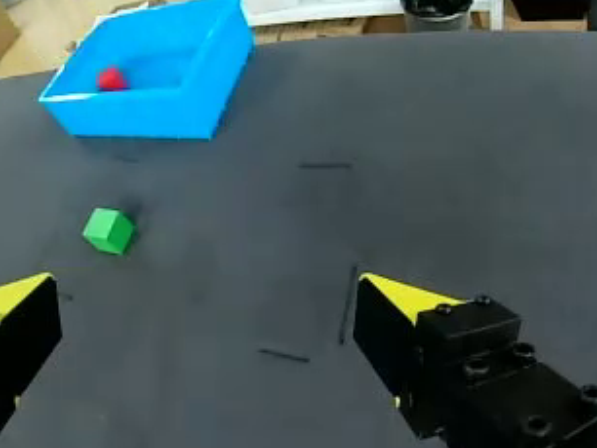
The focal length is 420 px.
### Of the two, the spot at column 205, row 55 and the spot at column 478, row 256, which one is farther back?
The spot at column 205, row 55 is further.

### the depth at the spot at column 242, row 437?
24.9 cm or so.

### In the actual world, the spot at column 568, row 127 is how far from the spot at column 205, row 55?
roughly 34.3 cm

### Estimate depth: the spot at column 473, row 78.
Approximately 35.1 cm.

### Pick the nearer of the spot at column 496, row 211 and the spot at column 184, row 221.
It looks like the spot at column 496, row 211 is nearer.

